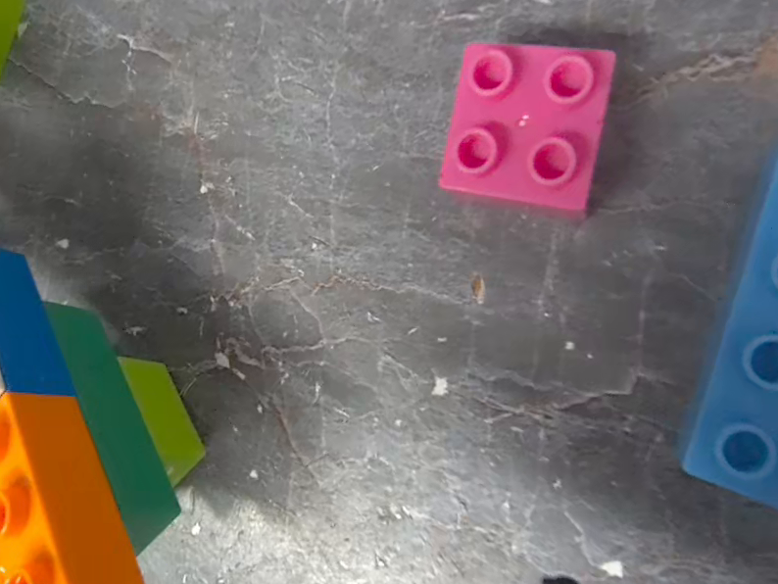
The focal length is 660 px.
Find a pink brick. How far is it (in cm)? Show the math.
Pixel: (529, 130)
Edges: (453, 107), (601, 136)
Apparent span = sqrt((601 - 453)^2 + (136 - 107)^2) = 151 px
Actual span ≈ 3.2 cm
Depth = focal length * actual span / apparent span = 660 * 3.2 / 151 = 14.0 cm
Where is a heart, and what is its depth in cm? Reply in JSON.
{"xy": [15, 399], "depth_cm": 14.2}
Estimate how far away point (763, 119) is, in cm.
14.2
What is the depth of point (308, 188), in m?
0.184
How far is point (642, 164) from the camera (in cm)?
15.1
